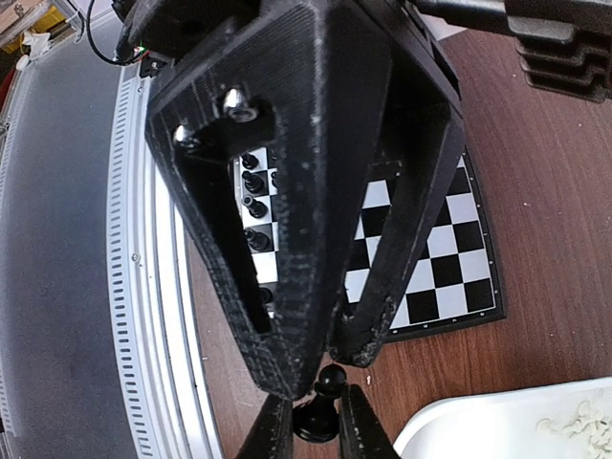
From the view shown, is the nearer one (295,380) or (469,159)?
(295,380)

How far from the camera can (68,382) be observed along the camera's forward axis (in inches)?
13.61

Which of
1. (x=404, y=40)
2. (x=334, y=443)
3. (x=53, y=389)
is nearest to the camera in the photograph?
(x=404, y=40)

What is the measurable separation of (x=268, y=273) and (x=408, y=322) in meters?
0.153

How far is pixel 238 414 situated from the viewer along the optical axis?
31.7 cm

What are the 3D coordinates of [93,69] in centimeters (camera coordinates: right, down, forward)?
(-42.7, -31.0, 48.5)

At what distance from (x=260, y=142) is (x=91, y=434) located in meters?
0.505

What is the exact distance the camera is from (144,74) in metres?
0.445

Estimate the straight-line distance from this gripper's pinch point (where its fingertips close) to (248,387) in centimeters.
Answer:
27.1

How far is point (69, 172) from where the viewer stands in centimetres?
42.8

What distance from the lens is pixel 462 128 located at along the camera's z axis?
0.294 feet

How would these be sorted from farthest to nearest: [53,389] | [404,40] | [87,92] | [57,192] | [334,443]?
[87,92], [57,192], [53,389], [334,443], [404,40]

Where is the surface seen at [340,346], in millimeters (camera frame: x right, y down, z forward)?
(9, 36, 94)

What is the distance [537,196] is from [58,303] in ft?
2.213

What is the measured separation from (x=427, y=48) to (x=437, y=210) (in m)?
0.046

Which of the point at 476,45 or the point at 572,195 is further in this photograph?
the point at 476,45

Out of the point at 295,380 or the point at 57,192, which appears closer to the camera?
the point at 295,380

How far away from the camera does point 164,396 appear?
1.080 feet

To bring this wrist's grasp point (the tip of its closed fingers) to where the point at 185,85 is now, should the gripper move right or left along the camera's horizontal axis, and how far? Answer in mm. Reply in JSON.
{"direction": "left", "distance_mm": 28}

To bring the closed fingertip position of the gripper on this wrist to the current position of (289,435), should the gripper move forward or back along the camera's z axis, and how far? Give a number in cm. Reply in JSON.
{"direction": "back", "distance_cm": 1.7}

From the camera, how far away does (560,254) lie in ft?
1.013

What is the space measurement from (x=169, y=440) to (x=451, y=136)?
0.427 m

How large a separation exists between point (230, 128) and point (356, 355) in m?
0.070

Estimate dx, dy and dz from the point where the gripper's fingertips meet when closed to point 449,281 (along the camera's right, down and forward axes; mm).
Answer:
(140, 1, 216)

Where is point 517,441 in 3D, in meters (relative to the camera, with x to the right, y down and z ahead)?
(0.237, 0.245, 0.262)

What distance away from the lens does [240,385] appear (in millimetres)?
325

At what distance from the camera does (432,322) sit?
30.1cm
